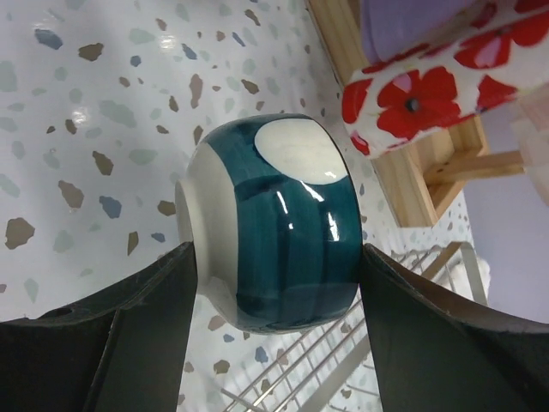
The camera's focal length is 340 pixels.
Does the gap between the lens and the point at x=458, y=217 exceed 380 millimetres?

yes

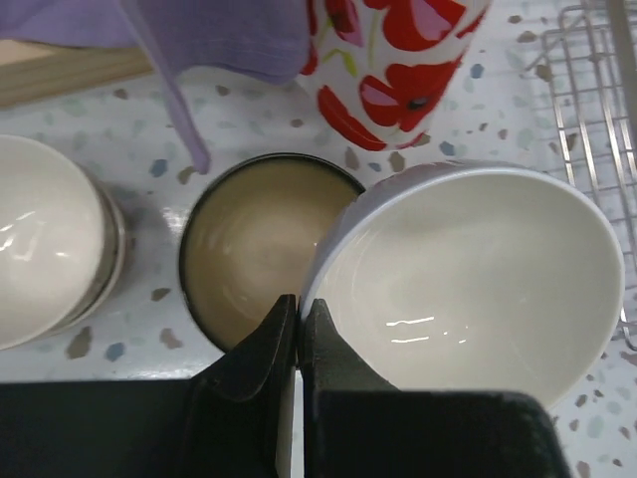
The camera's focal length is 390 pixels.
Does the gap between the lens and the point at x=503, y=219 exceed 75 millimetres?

yes

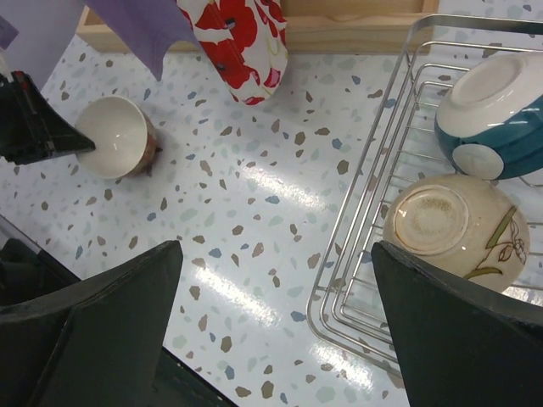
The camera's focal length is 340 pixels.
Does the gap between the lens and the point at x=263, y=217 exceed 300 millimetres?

yes

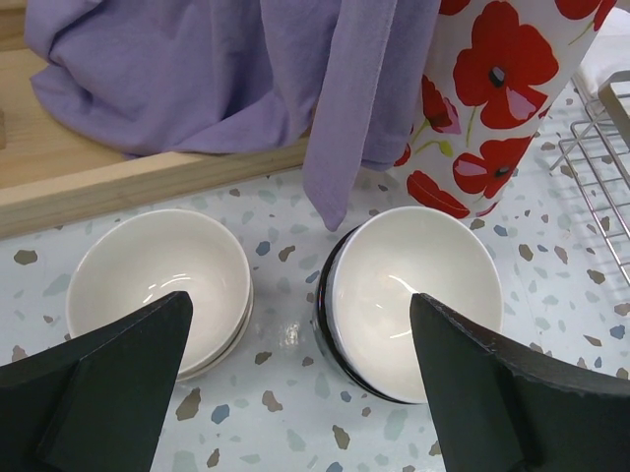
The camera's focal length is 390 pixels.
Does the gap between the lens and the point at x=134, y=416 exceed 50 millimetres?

yes

